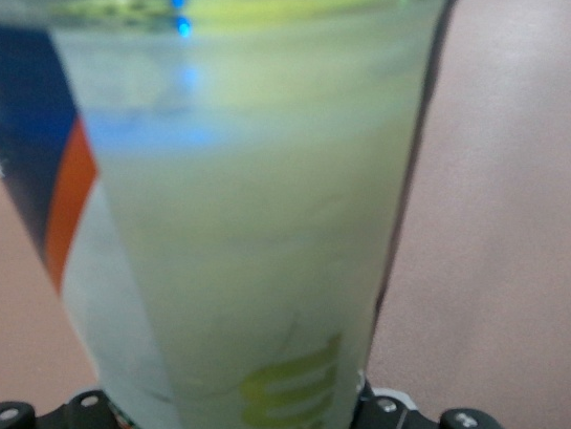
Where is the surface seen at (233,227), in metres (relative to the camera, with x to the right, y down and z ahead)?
(-0.010, 0.002, 0.079)

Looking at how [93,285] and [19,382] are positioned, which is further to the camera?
[19,382]

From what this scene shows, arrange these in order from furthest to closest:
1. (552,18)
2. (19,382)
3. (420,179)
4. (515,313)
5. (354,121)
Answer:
(552,18) → (420,179) → (515,313) → (19,382) → (354,121)

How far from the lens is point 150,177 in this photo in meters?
0.075

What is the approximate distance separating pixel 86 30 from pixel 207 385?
7.4 centimetres

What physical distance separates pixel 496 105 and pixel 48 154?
19.80 inches

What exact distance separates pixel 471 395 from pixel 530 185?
21.7 cm

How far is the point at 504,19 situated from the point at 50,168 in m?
0.856

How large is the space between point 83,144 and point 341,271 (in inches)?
2.36

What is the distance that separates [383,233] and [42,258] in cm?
24.2

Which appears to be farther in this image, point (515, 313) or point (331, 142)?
point (515, 313)

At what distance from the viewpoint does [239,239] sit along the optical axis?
8.0 centimetres

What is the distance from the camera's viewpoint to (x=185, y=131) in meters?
0.075

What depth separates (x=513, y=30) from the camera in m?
0.680

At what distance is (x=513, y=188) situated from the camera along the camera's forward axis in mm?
352

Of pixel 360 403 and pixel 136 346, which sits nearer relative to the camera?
pixel 136 346

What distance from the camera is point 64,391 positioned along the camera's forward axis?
0.218m

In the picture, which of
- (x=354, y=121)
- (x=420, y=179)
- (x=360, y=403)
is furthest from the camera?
(x=420, y=179)

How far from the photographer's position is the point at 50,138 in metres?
0.076

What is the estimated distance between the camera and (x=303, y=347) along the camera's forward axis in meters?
0.089

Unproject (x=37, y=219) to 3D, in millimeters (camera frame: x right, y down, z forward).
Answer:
(-51, 1, 82)

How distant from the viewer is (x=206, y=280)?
0.258 ft

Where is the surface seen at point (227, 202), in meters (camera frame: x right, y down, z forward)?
(-0.011, -0.002, 0.078)
